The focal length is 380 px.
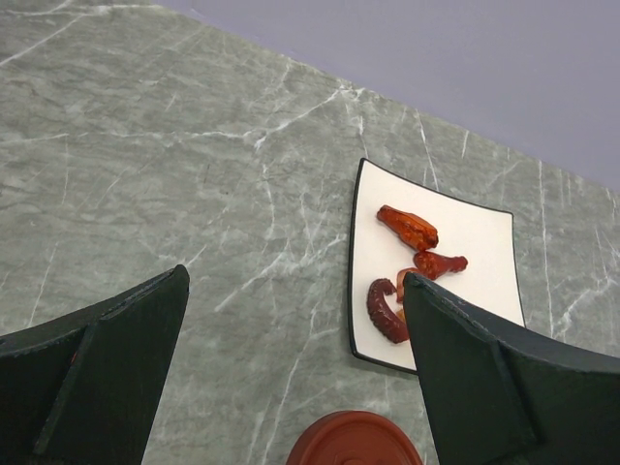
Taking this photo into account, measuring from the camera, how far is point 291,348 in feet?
1.029

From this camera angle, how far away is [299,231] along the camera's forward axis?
1.208ft

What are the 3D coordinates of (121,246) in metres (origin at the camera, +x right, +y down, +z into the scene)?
(-0.147, 0.009, 0.297)

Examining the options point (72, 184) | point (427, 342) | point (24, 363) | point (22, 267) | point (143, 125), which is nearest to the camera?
point (24, 363)

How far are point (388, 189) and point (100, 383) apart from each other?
363mm

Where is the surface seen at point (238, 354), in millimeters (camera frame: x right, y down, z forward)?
(-54, 93, 295)

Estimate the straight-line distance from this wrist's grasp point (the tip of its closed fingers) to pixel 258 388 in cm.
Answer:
17.5

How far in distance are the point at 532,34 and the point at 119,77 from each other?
46.8 centimetres

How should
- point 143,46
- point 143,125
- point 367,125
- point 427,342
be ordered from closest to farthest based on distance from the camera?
point 427,342 < point 143,125 < point 143,46 < point 367,125

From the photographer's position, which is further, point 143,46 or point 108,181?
point 143,46

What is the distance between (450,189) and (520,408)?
0.454m

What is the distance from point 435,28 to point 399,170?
0.574 feet

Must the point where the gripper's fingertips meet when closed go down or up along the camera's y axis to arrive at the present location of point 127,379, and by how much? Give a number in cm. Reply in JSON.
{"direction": "down", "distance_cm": 2.2}

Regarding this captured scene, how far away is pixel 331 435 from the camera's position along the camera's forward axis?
0.915 ft

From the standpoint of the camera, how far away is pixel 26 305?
0.838 feet

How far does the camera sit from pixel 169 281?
0.132 meters

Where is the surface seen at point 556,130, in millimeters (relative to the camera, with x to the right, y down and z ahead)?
(377, -159, 570)

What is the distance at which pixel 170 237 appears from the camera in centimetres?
31.5

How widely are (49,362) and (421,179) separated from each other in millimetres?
453

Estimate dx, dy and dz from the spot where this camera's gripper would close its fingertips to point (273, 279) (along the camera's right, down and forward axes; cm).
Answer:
(-2.5, 2.2, 18.6)

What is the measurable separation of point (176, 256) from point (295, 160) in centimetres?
16.6

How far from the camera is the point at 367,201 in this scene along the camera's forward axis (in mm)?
396

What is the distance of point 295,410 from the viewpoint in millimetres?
293

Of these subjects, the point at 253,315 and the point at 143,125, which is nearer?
the point at 253,315

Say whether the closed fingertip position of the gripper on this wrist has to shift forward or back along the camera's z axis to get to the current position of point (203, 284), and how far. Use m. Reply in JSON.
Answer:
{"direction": "forward", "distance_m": 0.160}

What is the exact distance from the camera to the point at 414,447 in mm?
297

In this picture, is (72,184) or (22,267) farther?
(72,184)
